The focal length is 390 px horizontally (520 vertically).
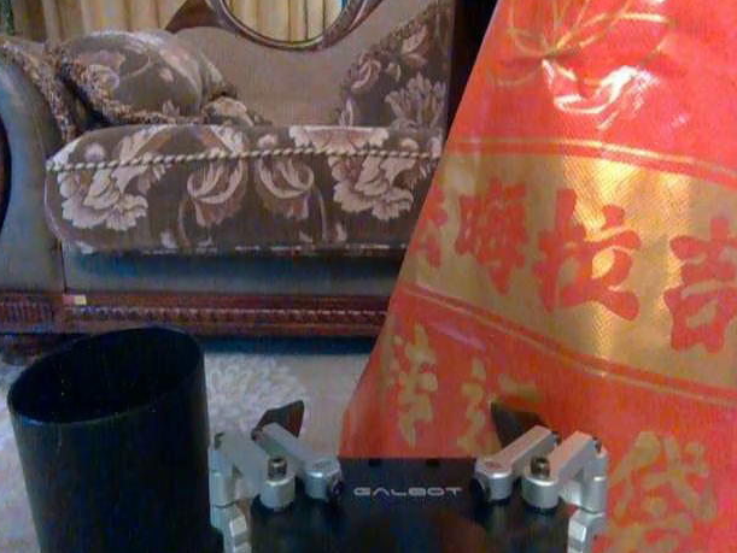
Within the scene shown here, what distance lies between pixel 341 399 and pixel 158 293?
523 millimetres

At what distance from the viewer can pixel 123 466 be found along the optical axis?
46.7cm

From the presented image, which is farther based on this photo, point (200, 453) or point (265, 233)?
point (265, 233)

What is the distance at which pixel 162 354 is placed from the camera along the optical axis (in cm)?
64.5

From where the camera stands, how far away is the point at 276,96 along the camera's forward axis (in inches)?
65.36

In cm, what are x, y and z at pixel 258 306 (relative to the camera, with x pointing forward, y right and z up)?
(102.6, -28.5, -5.9)

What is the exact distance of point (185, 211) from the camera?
88.8 centimetres

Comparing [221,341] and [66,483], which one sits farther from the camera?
[221,341]

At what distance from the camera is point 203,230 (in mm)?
893

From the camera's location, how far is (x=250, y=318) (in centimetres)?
102.8

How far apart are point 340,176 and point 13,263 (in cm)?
82.4

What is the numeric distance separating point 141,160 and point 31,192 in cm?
29.8

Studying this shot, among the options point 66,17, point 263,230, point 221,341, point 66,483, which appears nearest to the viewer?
point 66,483

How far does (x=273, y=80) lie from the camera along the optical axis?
5.501ft

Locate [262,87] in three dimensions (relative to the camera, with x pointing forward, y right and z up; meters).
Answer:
(1.664, -0.446, 0.599)

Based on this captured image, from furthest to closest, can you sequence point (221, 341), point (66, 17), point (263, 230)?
point (66, 17) → point (221, 341) → point (263, 230)

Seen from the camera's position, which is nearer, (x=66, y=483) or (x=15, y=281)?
(x=66, y=483)

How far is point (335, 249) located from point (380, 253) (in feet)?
0.342

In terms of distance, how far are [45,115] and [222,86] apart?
71.2 cm

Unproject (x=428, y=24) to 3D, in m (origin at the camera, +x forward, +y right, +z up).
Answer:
(1.487, 0.230, 0.716)

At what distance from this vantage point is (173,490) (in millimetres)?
511

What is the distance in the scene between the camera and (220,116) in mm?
1374

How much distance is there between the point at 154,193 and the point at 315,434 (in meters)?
0.538
